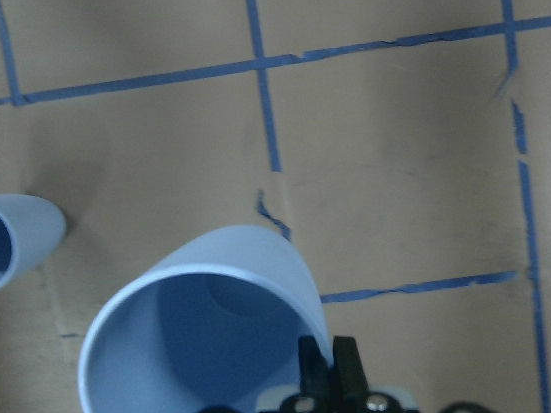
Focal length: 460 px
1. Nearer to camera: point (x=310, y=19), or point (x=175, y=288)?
point (x=175, y=288)
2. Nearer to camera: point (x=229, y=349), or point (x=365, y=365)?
point (x=229, y=349)
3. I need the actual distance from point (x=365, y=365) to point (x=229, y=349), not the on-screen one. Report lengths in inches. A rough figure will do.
about 11 inches
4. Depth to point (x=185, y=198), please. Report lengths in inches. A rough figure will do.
about 18 inches
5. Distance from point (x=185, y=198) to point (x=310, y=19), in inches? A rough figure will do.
about 8 inches
